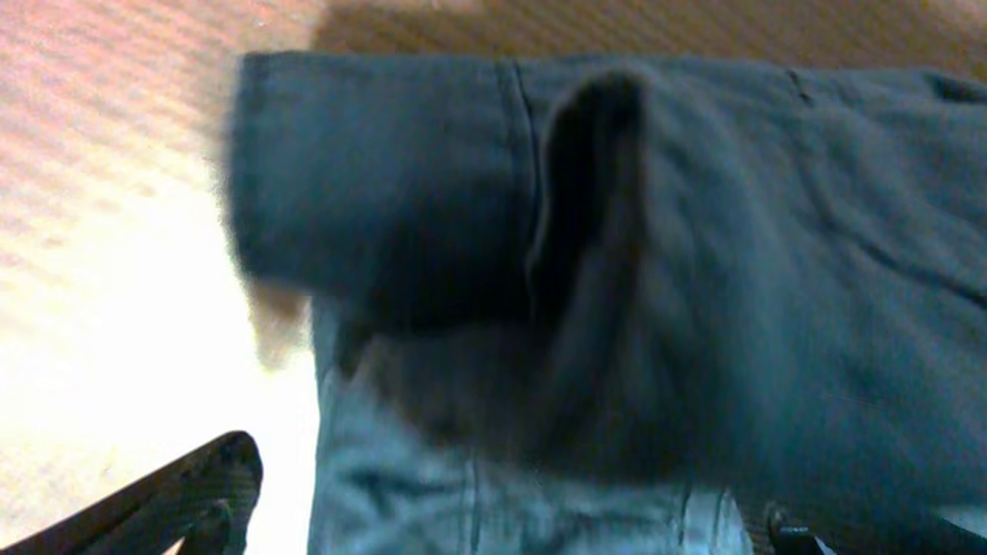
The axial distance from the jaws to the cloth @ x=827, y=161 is 50 millimeters.
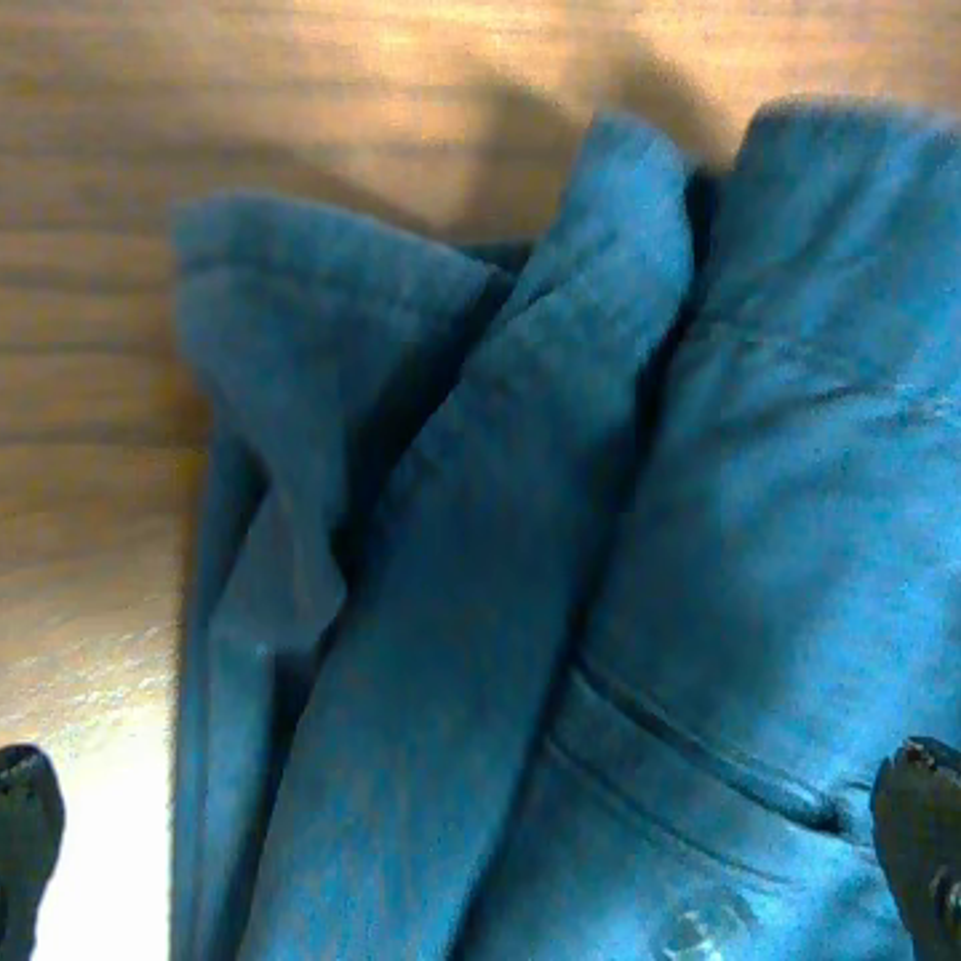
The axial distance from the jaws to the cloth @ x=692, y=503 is 52 millimeters.
